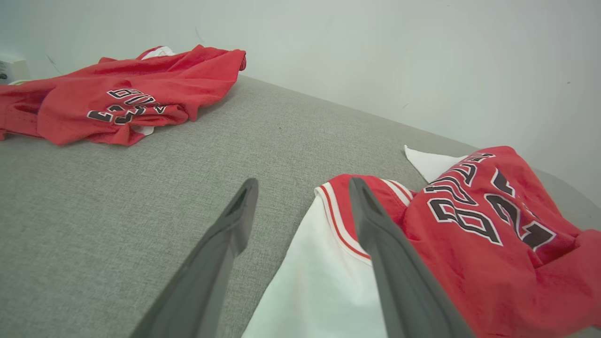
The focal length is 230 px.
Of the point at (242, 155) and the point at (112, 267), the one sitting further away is the point at (242, 155).
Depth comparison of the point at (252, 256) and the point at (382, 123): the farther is the point at (382, 123).
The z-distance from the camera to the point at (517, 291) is 154 mm.
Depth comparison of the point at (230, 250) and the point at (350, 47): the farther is the point at (350, 47).
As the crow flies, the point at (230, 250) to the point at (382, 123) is 384 mm.
